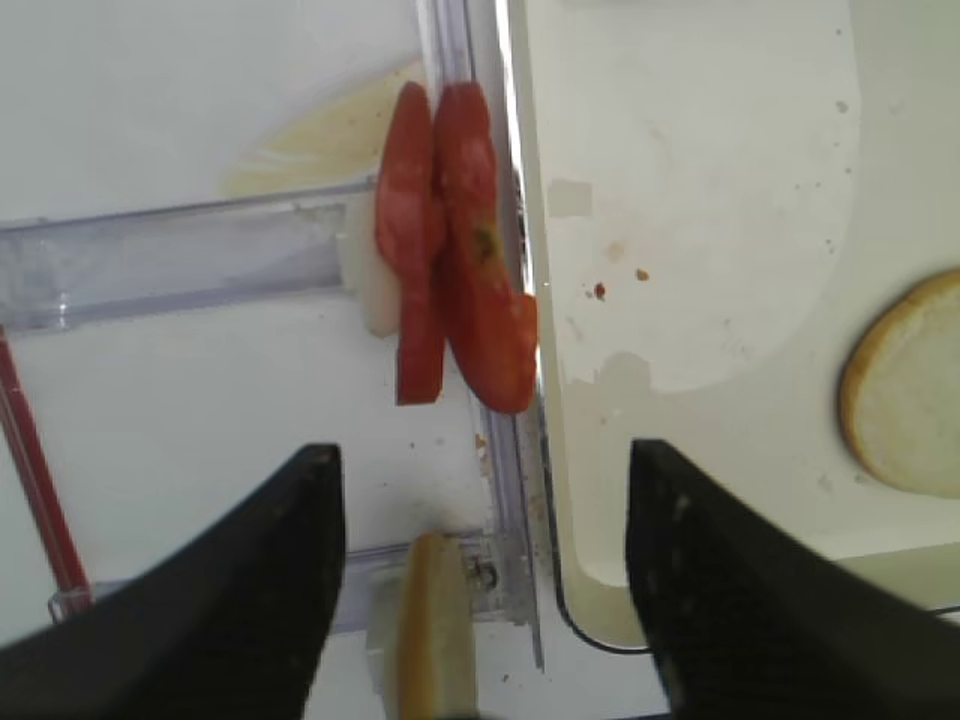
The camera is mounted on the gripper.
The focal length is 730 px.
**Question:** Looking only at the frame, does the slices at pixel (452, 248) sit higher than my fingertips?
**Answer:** yes

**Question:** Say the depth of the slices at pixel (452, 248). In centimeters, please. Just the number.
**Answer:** 20

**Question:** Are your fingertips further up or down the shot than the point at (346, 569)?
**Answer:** up

